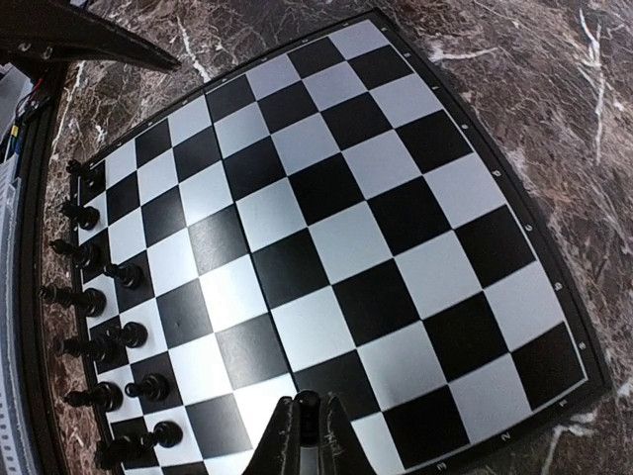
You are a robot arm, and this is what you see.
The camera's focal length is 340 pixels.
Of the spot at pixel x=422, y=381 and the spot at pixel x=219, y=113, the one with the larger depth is the spot at pixel x=219, y=113.
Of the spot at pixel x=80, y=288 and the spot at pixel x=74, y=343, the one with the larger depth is the spot at pixel x=80, y=288.
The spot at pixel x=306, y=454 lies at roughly 5.3 inches from the camera.
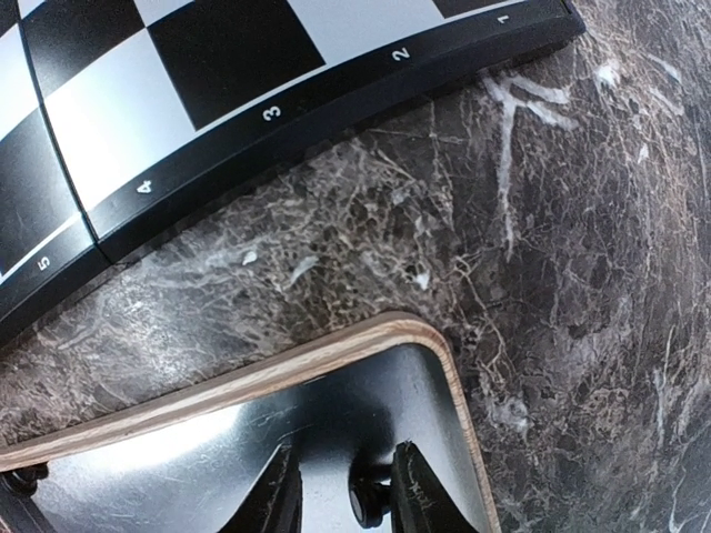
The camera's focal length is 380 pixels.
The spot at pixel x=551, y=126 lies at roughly 3.9 inches from the camera.
